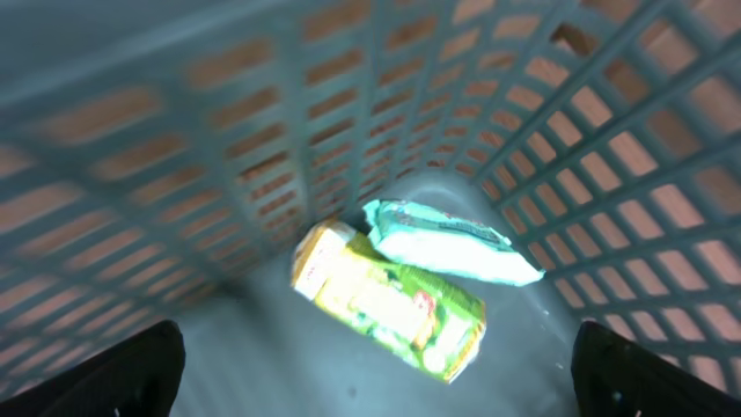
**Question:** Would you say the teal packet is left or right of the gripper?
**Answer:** That's right.

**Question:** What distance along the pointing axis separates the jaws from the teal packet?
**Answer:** 14.9cm or so.

